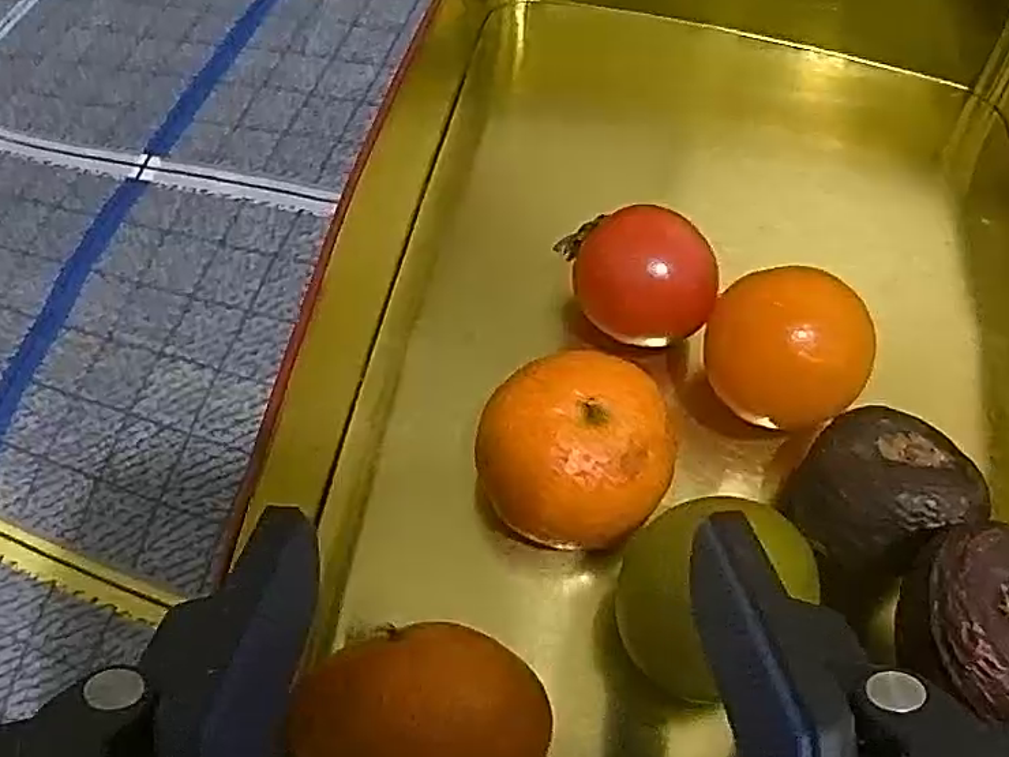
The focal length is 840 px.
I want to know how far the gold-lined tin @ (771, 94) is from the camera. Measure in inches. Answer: ~9.4 inches
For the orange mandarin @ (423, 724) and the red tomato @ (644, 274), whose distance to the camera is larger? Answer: the red tomato
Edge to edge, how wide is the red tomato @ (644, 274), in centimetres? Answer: ~3.2 centimetres
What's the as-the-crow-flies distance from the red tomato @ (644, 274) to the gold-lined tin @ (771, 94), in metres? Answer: ~0.104 metres
